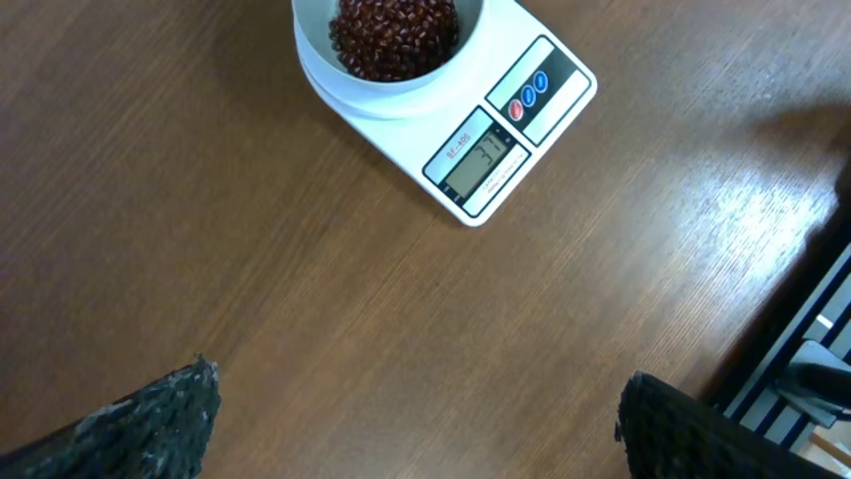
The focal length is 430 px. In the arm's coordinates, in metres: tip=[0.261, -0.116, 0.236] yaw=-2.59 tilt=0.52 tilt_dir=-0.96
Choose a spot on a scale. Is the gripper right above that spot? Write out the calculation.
Scale: at (512, 127)
Spot straight below the gripper: (435, 302)
Gap right in the image ≈ 0.057 m
Gap up in the image ≈ 0.135 m
Image right, in the arm's axes = (cos(yaw), sin(yaw)) = (cos(-2.59), sin(-2.59)) = (-0.852, -0.524)
Image up, in the arm's axes = (-sin(yaw), cos(yaw)) = (0.524, -0.852)
Move = gap right × image right + gap up × image up = 0.057 × (-0.852, -0.524) + 0.135 × (0.524, -0.852) = (0.022, -0.145) m
New position = tip + move = (0.261, -0.116) + (0.022, -0.145) = (0.283, -0.261) m
Distance to move = √(0.022² + (-0.145)²) = 0.147 m
Lined up (within 0.02 m)? 0.147 ≥ 0.02, so no
